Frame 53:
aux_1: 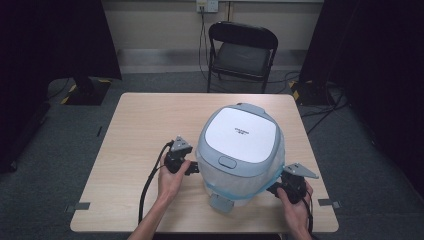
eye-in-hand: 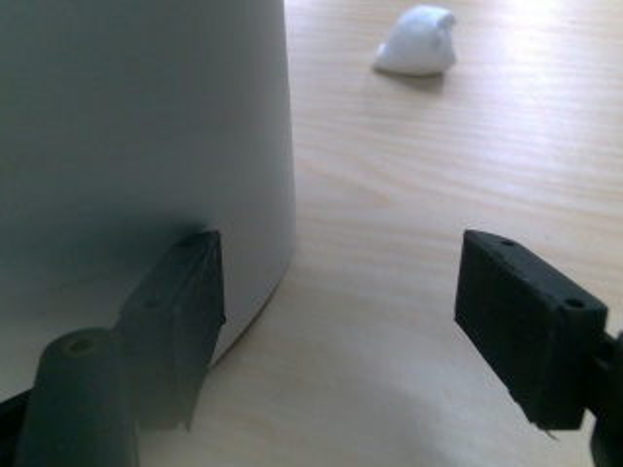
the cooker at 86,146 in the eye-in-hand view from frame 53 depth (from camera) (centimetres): 7.1
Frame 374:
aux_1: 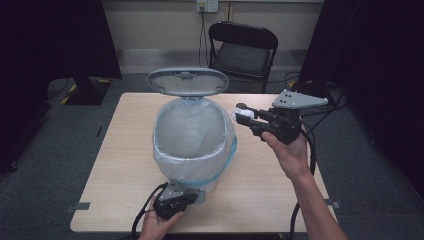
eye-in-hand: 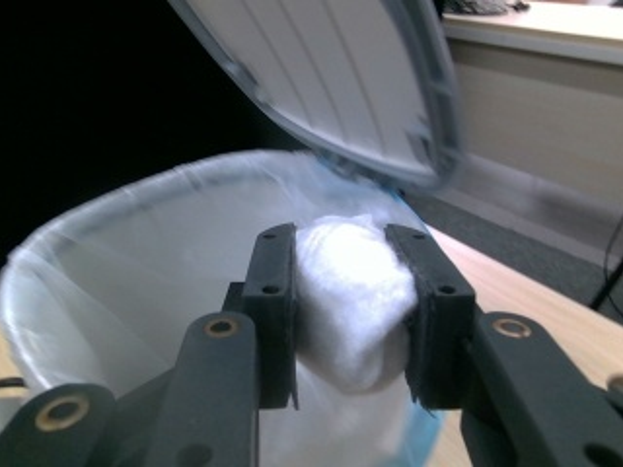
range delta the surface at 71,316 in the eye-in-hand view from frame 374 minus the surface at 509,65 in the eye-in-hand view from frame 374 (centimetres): -129.8
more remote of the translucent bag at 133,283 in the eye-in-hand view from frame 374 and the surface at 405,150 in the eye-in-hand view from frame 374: translucent bag at 133,283 in the eye-in-hand view from frame 374
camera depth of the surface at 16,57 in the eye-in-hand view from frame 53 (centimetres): 5.9
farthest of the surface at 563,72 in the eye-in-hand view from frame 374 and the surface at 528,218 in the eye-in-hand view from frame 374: surface at 528,218 in the eye-in-hand view from frame 374
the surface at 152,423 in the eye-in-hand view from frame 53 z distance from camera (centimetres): 6.9
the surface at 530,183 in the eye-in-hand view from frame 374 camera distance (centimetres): 167.9
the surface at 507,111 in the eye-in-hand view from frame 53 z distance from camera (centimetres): 23.7
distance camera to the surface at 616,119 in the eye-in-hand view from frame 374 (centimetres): 135.6
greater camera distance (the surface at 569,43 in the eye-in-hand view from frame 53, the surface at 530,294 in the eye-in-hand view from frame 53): surface at 569,43 in the eye-in-hand view from frame 53
